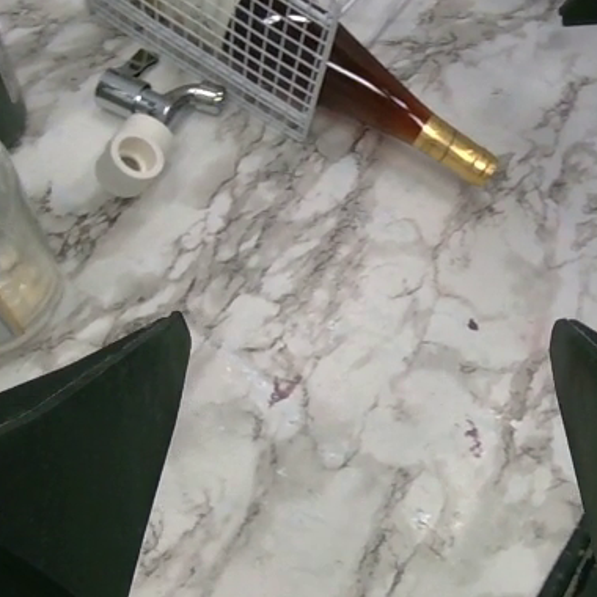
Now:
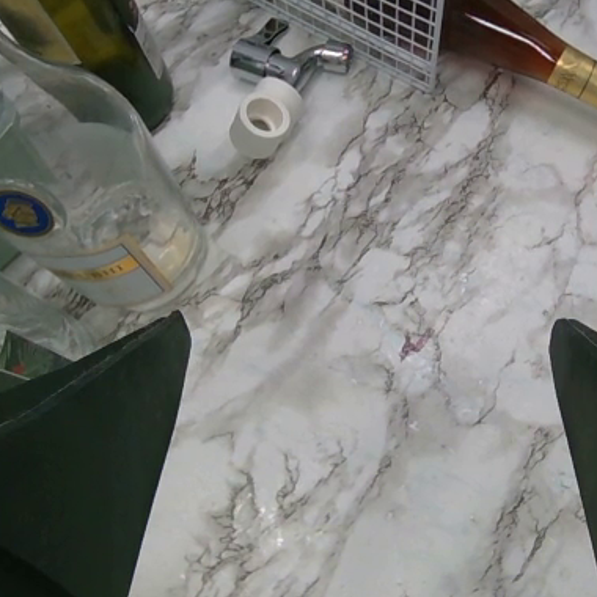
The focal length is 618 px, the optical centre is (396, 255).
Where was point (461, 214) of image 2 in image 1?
[329, 263]
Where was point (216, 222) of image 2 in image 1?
[73, 260]
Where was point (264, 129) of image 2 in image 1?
[135, 169]
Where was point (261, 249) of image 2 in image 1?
[125, 291]
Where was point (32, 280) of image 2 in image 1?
out of view
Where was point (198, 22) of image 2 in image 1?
[56, 42]
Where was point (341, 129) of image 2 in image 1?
[212, 171]
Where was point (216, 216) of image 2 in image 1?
[73, 253]
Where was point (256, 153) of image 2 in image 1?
[125, 192]
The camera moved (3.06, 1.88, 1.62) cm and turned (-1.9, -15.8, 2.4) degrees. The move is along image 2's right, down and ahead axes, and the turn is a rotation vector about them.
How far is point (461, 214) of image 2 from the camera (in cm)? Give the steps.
Same point in image 1: (329, 263)
Lens distortion: small
With the camera's turn undone = (329, 263) rotated by (1.9, 15.8, -2.4) degrees = (501, 242)
Parallax in x = 501 - 461 = 40 px
Pixels from centre = 501 - 396 = 105 px
Depth = (focal length × move right - pixels from centre × move ahead) / parallax = (618 × 3.06 - 105 × 1.62) / 40 = (1891.08 - 170.1) / 40 = 1720.98 / 40 = 43.0 cm
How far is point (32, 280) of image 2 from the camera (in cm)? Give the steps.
Same point in image 1: out of view, so can't triangulate
Depth ≈ 40.7 cm
